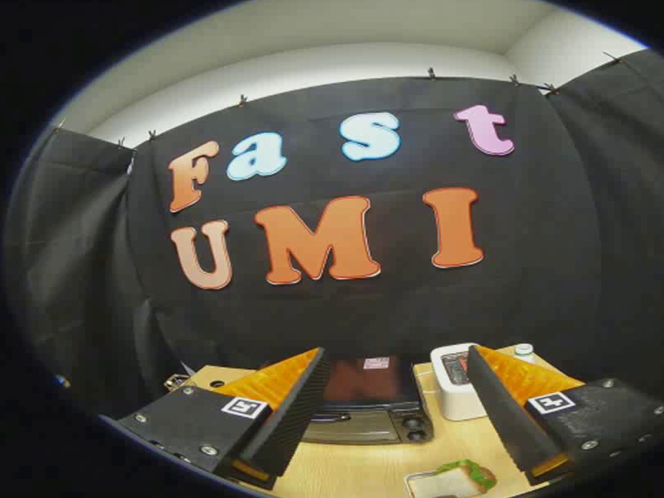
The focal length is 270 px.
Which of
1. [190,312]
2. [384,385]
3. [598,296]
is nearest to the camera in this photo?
[384,385]

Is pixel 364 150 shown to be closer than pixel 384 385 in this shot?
No

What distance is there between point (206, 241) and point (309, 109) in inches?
24.02

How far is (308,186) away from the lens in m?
0.803

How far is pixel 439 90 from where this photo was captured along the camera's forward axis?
2.319 feet

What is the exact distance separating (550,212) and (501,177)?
21.6 cm

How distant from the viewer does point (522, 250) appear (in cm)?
69.4

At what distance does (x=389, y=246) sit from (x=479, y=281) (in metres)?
0.307

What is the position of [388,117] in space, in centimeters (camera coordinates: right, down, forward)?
(15.1, -47.7, 74.3)

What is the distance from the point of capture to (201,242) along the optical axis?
0.892 meters

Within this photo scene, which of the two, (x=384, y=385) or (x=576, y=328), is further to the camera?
(x=576, y=328)

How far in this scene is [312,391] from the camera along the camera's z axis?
0.369 ft

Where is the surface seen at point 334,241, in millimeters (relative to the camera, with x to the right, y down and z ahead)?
(7, -24, 808)

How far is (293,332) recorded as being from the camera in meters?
0.856

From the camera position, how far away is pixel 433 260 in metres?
0.758

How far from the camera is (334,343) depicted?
2.731 feet

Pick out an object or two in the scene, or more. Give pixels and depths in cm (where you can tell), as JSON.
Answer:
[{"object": "small pale-capped bottle", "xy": [523, 351], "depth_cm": 39.0}, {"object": "toaster oven", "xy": [366, 409], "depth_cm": 33.9}, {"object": "small tray", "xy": [431, 486]}, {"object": "white boxy appliance", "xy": [454, 384], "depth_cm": 39.0}, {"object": "food", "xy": [468, 472]}]

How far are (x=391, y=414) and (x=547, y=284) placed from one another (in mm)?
723
